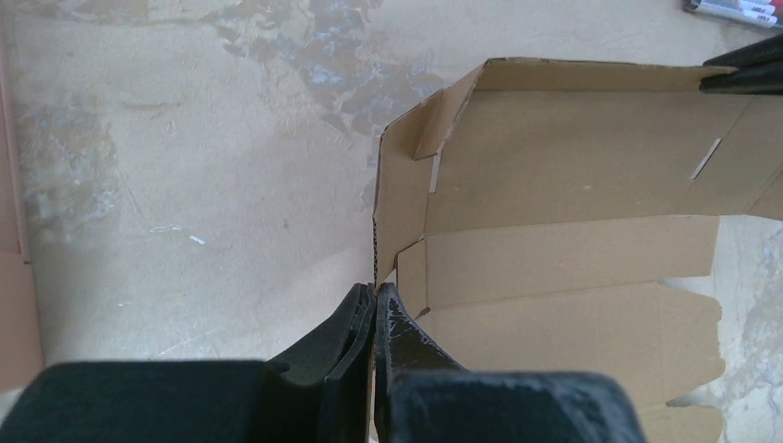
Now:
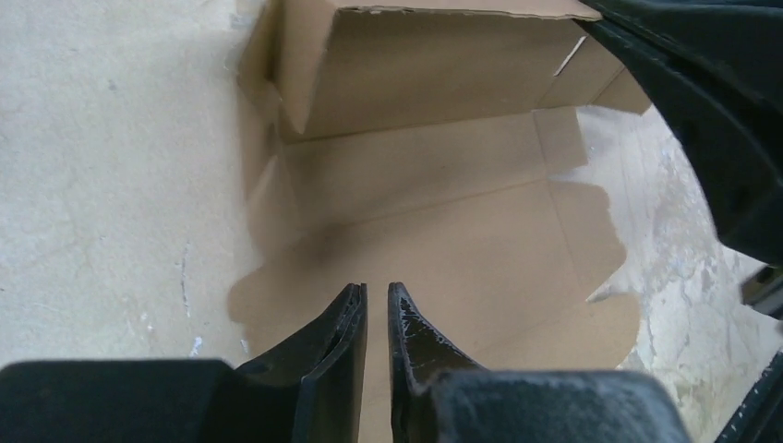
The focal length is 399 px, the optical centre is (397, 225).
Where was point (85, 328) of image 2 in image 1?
hidden
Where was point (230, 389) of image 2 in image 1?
on the gripper
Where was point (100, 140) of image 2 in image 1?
[277, 267]
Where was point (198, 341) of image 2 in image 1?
hidden
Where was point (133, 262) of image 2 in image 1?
hidden
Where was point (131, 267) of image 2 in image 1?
hidden
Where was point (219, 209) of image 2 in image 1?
hidden
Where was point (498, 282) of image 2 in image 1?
hidden
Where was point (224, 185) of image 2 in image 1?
hidden
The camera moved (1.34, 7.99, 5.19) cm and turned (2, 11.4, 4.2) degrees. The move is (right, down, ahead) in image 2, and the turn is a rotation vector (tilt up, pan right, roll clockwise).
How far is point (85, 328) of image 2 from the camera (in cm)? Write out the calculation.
Same point in image 1: hidden, so can't triangulate
Estimated depth ≈ 16.0 cm
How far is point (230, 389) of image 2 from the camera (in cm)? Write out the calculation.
Same point in image 1: it moves with the camera, so can't triangulate
Estimated depth ≈ 3.6 cm
